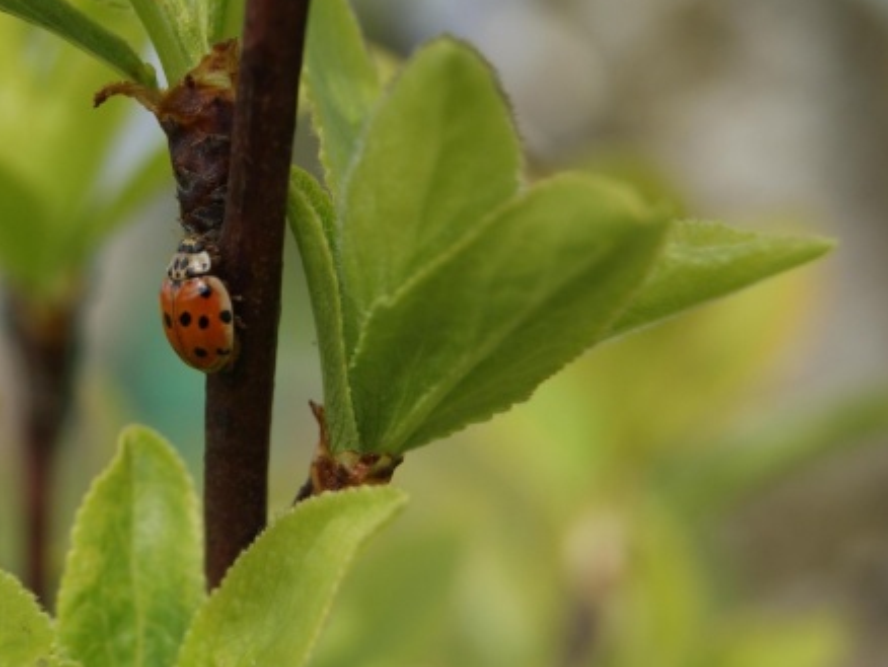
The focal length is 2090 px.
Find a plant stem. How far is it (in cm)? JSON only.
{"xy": [41, 418], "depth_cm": 13.9}
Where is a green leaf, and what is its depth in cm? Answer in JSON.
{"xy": [132, 586], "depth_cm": 9.9}
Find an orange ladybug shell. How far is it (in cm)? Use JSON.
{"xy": [199, 321], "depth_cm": 8.9}
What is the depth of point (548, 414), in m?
0.176
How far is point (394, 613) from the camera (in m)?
0.143
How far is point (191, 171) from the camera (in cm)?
8.9
